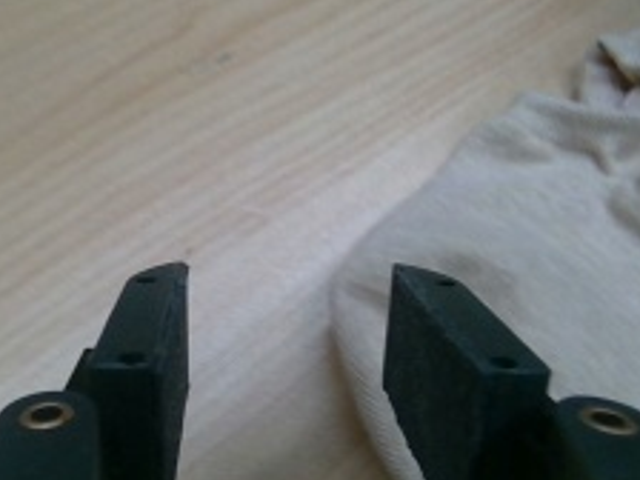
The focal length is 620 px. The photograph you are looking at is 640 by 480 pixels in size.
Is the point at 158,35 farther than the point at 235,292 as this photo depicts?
Yes

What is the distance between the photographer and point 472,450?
0.076 m

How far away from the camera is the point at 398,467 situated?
131 millimetres

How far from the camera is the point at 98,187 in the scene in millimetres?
171

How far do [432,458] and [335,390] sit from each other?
0.057m

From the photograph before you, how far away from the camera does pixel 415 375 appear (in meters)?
0.094

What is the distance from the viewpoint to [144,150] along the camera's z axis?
0.180m

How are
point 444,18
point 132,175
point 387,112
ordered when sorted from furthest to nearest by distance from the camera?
1. point 444,18
2. point 387,112
3. point 132,175

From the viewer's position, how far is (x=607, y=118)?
0.620 feet

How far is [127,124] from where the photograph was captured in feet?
0.607

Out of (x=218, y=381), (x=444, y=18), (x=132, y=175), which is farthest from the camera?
(x=444, y=18)

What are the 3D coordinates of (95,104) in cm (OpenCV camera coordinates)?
(-7.0, -4.3, 18.9)

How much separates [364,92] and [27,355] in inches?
4.97

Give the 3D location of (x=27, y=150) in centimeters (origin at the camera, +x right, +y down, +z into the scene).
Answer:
(-8.7, -2.7, 17.7)

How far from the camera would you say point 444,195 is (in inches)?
6.94

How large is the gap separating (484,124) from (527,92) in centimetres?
1.7

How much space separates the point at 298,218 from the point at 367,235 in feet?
0.062

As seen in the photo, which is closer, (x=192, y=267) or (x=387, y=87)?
(x=192, y=267)

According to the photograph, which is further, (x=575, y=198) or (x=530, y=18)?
(x=530, y=18)

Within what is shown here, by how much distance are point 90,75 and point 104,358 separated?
150mm

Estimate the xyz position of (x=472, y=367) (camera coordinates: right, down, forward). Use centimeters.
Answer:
(1.8, 1.5, 7.6)

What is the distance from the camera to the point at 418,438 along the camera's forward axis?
0.093 meters

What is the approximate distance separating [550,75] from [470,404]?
0.526 feet
